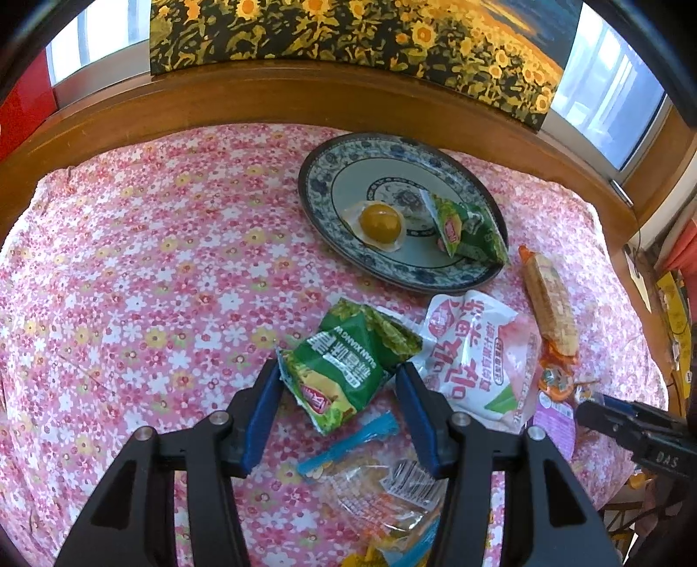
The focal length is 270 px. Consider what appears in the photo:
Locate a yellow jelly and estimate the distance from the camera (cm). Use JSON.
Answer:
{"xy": [380, 220], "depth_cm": 16.8}

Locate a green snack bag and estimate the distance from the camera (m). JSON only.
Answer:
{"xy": [348, 371], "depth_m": 0.107}

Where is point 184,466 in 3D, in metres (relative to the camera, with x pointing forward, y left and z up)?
(0.061, 0.048, -0.053)

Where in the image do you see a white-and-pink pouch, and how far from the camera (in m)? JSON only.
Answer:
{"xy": [478, 362], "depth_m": 0.109}

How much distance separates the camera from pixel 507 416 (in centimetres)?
9.6

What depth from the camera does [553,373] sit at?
0.138 metres

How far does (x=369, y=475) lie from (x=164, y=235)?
7.31 inches

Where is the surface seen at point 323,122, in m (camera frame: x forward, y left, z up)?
(0.211, 0.013, 0.163)

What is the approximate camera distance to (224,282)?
14.3 cm

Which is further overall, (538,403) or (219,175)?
(219,175)

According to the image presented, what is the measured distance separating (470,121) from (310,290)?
0.816 feet

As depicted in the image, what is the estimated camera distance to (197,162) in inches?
7.03

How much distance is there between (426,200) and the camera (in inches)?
6.78

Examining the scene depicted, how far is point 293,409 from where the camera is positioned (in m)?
0.117

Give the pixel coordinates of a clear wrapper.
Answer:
(383, 489)

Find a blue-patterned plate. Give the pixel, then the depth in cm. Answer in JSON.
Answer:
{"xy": [322, 175], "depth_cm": 19.6}

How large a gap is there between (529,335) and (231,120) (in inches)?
11.11

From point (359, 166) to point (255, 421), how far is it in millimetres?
212

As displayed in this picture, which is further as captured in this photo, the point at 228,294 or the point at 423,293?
the point at 423,293

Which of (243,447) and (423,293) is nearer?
(243,447)

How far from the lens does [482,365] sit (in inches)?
4.28

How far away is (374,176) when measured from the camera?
212 mm
